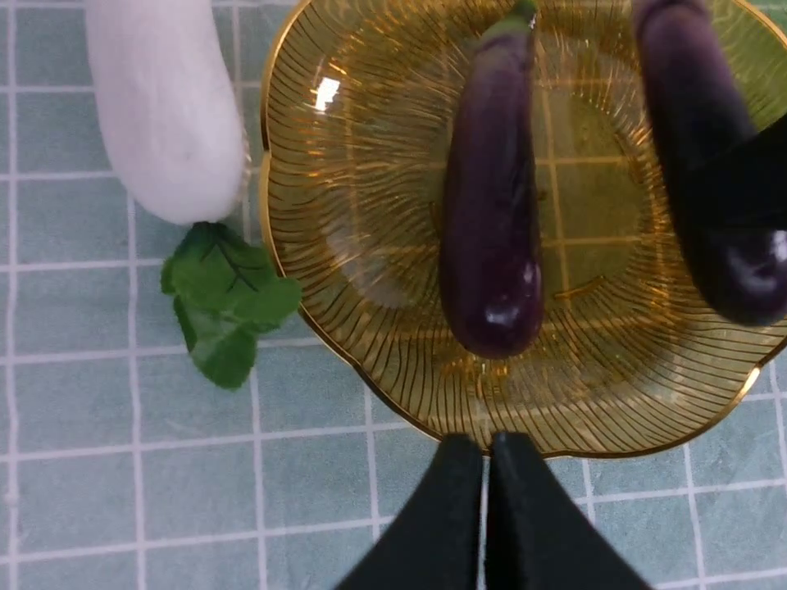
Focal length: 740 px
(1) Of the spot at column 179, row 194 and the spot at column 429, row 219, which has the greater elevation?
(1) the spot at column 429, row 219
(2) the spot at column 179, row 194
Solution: 2
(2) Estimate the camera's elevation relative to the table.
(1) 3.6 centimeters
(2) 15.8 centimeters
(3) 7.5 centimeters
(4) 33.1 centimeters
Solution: 4
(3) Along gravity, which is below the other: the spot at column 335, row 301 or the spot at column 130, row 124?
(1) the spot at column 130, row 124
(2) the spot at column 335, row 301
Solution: 2
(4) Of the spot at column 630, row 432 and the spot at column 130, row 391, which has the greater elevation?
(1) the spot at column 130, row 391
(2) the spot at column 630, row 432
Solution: 2
